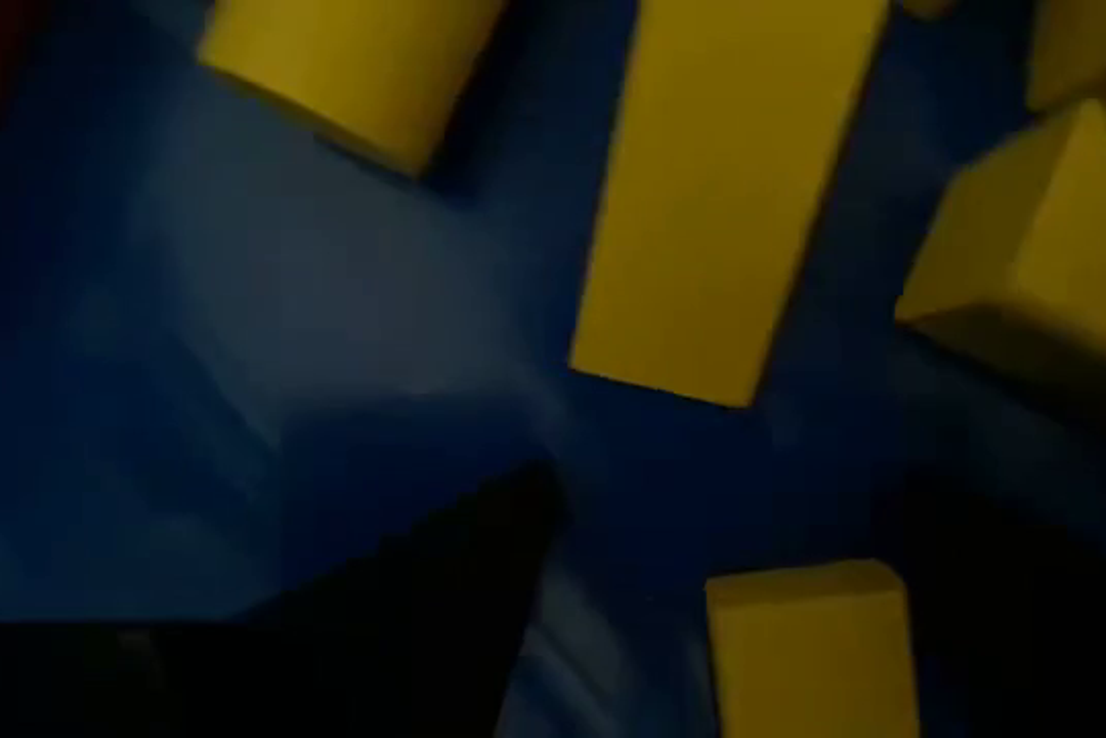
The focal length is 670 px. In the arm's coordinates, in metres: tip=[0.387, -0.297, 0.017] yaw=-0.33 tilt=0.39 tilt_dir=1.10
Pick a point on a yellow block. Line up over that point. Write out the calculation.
Yellow block: at (816, 636)
Where the gripper would land: (710, 483)
Error right in the picture ≈ 0.012 m
Error up in the picture ≈ -0.018 m
Picture right, in the arm's axes = (cos(yaw), sin(yaw)) = (cos(-0.33), sin(-0.33)) = (0.946, -0.324)
Picture up, in the arm's axes = (-sin(yaw), cos(yaw)) = (0.324, 0.946)
Move = error right × picture right + error up × picture up = 0.012 × (0.946, -0.324) + (-0.018) × (0.324, 0.946) = (0.006, -0.021) m
Goal = tip + move = (0.387, -0.297) + (0.006, -0.021) = (0.393, -0.318) m
Distance to move = √(0.006² + (-0.021)²) = 0.022 m
Lined up before the move (within 0.02 m)? 0.022 ≥ 0.02, so no
